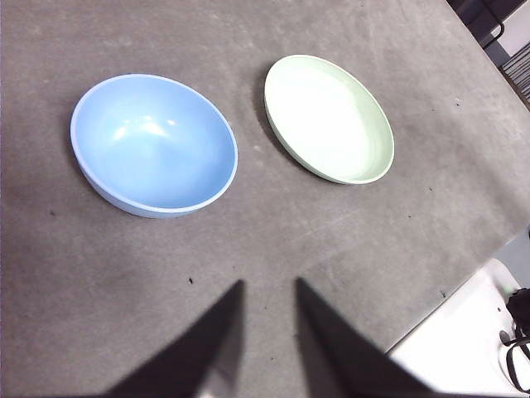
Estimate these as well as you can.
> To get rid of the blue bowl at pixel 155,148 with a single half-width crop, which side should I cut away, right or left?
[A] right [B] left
B
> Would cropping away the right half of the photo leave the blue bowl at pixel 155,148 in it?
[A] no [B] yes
B
